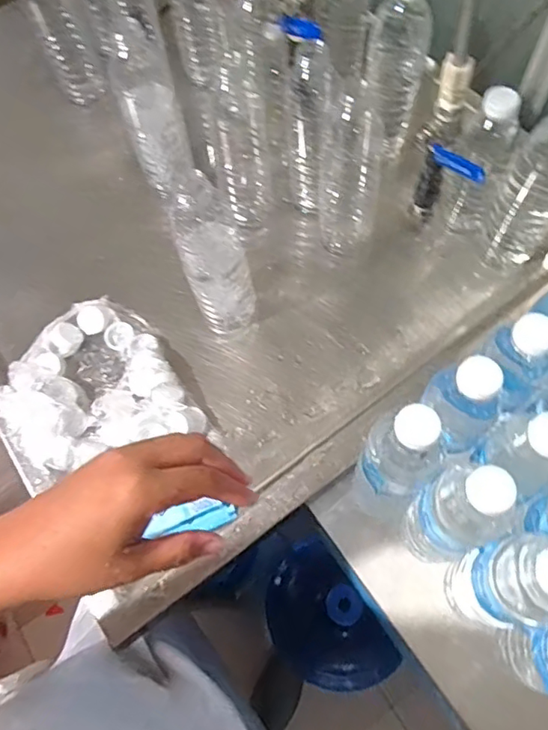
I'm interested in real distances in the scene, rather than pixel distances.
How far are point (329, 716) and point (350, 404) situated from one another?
93.9 centimetres

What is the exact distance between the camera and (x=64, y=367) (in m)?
0.604

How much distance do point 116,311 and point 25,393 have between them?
0.412 feet

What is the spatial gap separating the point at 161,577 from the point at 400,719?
96.5cm

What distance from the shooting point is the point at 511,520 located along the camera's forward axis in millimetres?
428

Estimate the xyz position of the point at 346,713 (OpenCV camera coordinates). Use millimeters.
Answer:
(154, 736, 1193)

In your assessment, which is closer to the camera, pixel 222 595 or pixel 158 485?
pixel 158 485

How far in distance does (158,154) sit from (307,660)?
84.0 centimetres

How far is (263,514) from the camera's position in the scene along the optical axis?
51.8cm

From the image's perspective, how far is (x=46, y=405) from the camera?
0.551 meters

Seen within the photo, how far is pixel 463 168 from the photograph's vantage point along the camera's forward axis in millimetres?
488

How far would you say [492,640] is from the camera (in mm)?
502

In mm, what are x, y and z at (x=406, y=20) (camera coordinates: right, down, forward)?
(136, -354, 547)

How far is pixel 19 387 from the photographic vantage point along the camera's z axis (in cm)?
56.6

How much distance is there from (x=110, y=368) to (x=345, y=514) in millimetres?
290

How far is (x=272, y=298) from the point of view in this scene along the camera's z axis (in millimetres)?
630

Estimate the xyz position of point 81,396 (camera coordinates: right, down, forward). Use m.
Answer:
(-0.198, 0.032, 0.580)

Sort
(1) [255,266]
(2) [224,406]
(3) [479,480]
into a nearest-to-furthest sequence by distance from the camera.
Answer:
(3) [479,480] < (2) [224,406] < (1) [255,266]

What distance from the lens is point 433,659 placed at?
1.673 ft

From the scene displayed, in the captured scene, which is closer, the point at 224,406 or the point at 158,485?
the point at 158,485

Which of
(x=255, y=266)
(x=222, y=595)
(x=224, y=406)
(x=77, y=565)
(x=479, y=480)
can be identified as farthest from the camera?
(x=222, y=595)

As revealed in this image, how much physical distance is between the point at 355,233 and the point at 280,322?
0.140 meters

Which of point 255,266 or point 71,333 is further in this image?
point 255,266
